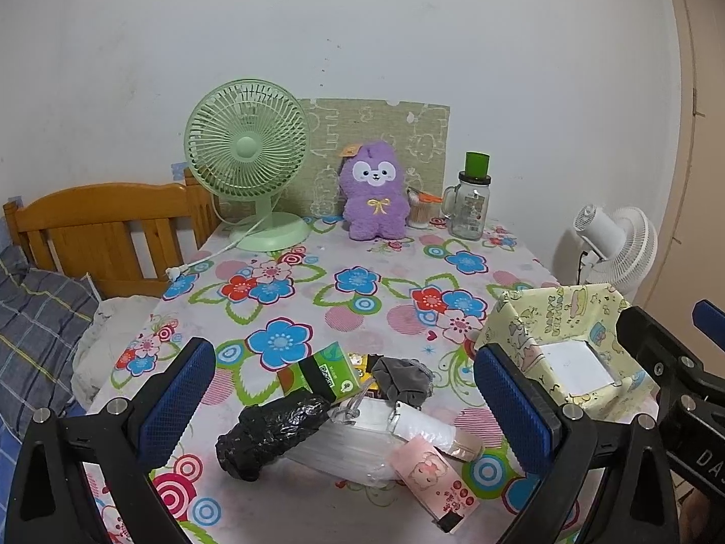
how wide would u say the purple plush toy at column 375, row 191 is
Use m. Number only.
0.126

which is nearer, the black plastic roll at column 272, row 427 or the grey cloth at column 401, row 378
black plastic roll

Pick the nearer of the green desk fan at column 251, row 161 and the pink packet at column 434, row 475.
pink packet

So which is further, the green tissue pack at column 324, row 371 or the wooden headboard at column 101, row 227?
wooden headboard

